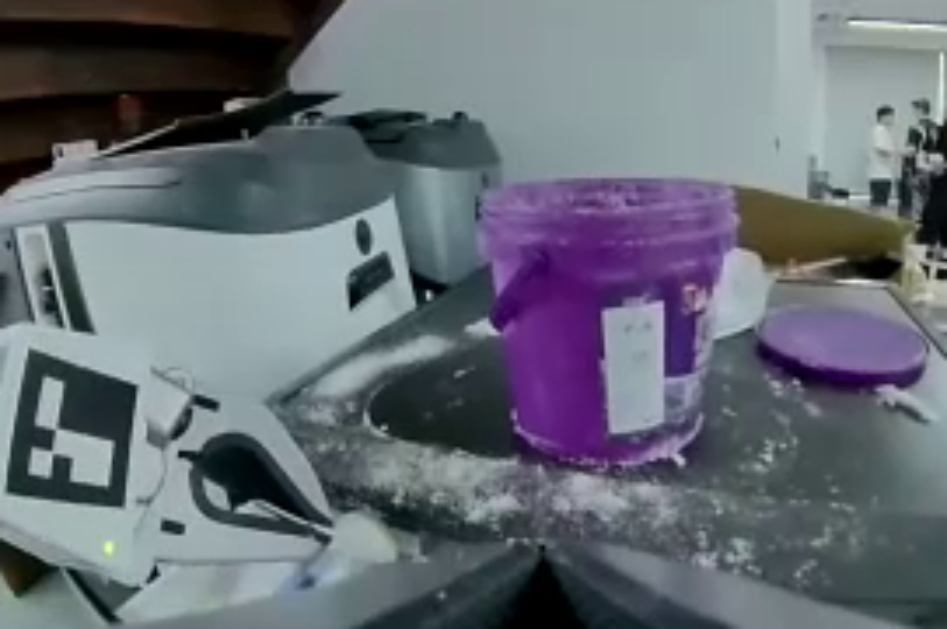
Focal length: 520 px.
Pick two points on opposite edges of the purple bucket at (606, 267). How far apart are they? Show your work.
Real span ≈ 13.2 cm
Edges: (494, 321), (711, 321)
Span in the image = 711 - 494 = 217 px
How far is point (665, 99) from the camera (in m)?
1.532
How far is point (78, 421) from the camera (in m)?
0.160
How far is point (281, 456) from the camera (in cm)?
26.6
